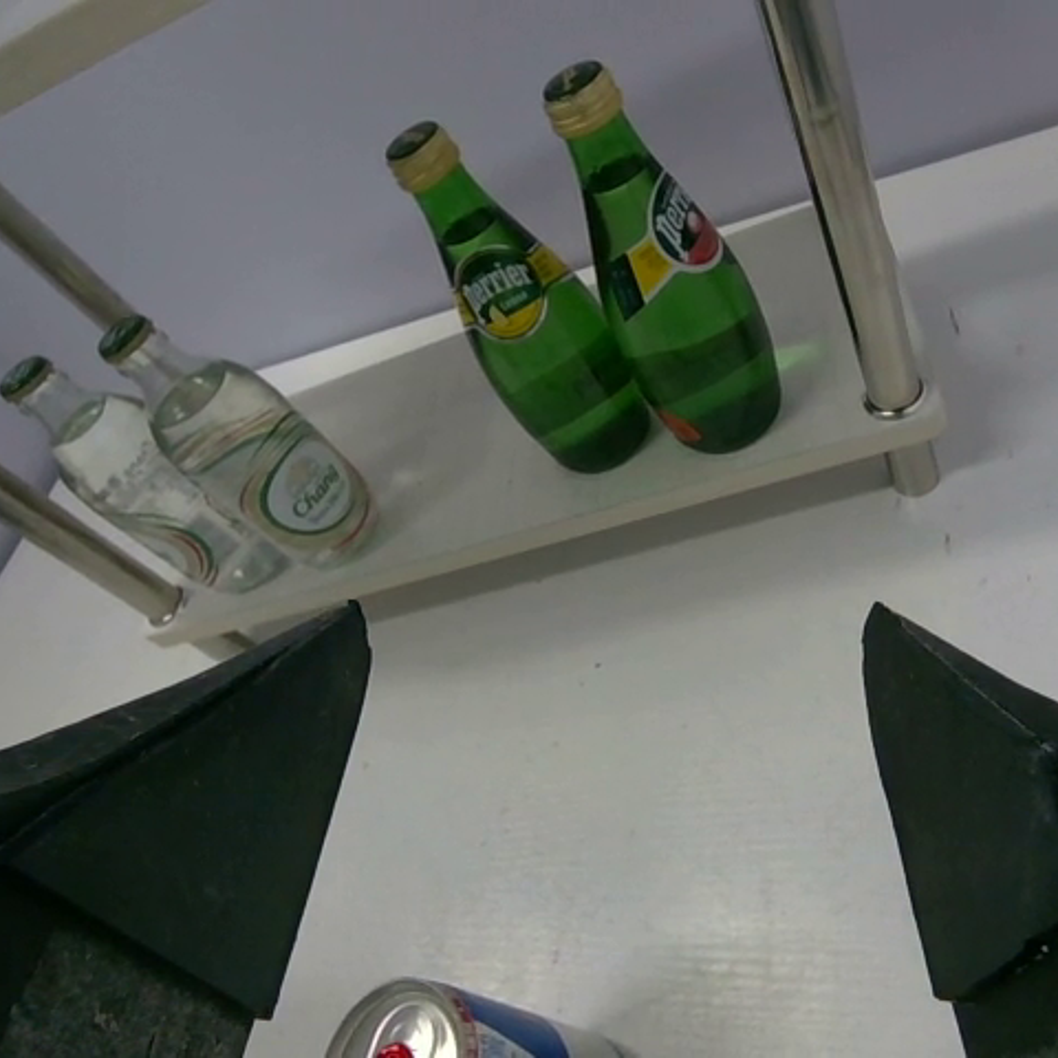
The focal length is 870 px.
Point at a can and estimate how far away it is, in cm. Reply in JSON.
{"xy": [406, 1019], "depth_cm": 26.1}
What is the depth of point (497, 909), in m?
0.414
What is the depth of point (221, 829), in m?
0.100
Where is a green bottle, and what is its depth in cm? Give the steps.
Pixel: (552, 362)
Edges: (433, 123), (606, 468)
Size in the image = sqrt((606 - 433)^2 + (468 - 123)^2) = 386 px
True size: about 18.4 cm
Depth = focal length * true size / size in the image = 870 * 18.4 / 386 = 41.5 cm
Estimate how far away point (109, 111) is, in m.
0.631
